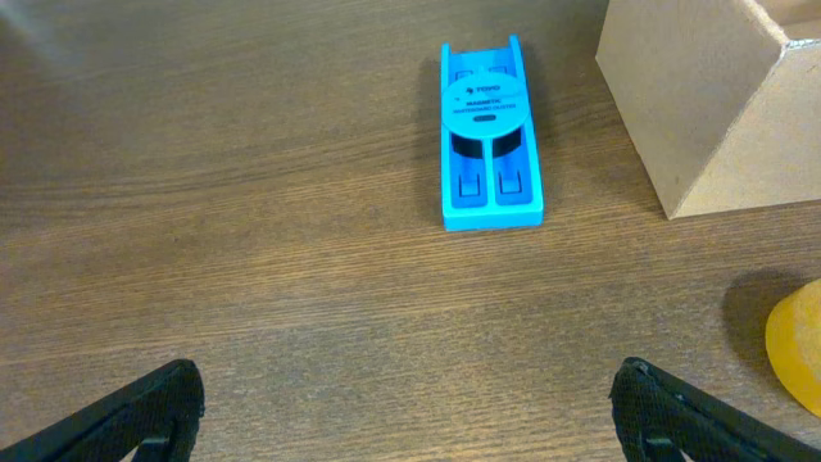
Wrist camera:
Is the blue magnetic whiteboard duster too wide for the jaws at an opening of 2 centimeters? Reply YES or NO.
YES

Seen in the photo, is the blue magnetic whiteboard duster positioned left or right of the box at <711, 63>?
left

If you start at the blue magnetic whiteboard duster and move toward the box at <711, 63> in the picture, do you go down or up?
up

